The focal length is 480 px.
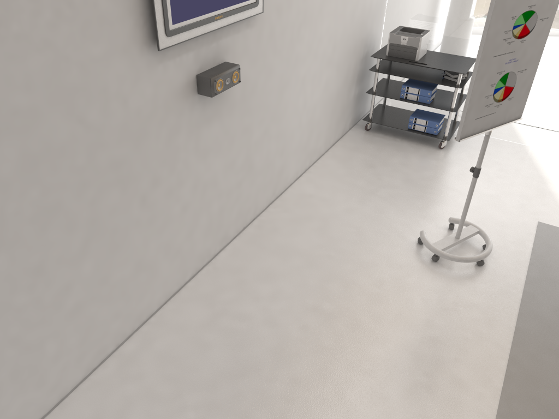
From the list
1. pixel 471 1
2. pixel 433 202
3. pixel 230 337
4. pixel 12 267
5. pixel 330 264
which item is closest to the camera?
pixel 12 267

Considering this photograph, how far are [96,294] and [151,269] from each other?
0.44m

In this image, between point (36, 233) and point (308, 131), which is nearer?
point (36, 233)

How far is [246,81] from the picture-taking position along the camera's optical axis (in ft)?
11.0

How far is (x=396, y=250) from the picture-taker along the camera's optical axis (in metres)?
3.79

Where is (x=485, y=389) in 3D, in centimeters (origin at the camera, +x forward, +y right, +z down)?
(278, 118, 103)

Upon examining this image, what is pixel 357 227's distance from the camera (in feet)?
13.2

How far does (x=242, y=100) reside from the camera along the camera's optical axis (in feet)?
11.0

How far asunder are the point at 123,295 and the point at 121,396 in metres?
0.56

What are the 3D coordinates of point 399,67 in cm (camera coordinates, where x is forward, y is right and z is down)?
(526, 131, -155)

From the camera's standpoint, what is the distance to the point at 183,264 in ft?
10.9

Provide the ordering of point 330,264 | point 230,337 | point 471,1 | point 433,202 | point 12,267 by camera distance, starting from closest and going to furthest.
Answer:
point 12,267, point 230,337, point 330,264, point 433,202, point 471,1

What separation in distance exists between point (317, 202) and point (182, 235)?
1.51 meters

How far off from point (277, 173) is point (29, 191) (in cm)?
240

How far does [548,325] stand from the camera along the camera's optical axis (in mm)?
3182

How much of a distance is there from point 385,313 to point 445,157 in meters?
2.45

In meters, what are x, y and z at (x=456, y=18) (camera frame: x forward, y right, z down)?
(5.08, 1.85, -2.01)

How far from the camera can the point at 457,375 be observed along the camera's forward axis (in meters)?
2.85

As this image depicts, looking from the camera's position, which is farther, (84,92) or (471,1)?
(471,1)

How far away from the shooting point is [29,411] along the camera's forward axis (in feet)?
8.13

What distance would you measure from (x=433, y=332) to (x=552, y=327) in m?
0.80

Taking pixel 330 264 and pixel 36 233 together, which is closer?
pixel 36 233

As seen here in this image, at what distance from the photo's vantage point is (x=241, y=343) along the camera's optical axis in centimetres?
301
